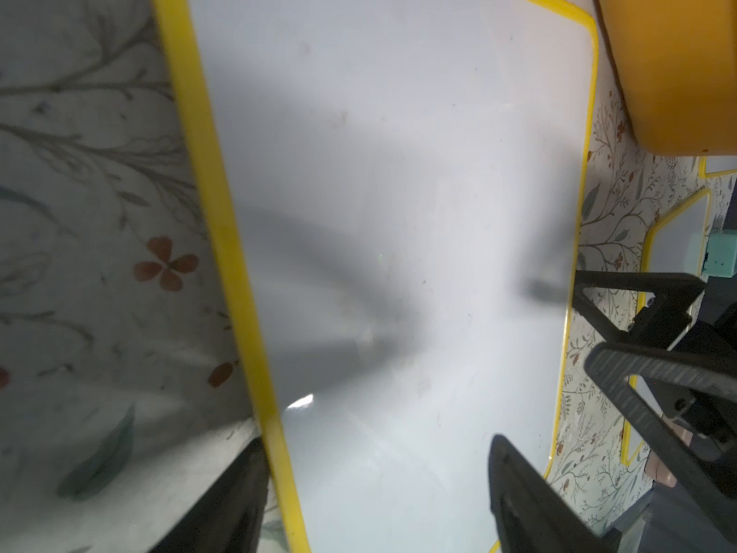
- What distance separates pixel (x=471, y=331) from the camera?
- Looks like 15.4 cm.
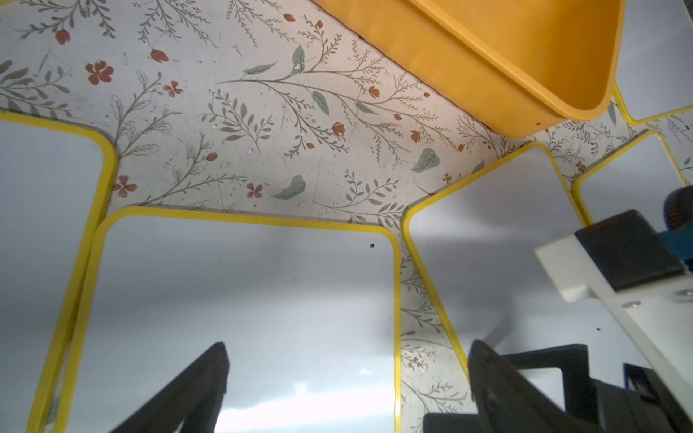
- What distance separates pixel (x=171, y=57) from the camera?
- Looks like 18.5 cm.
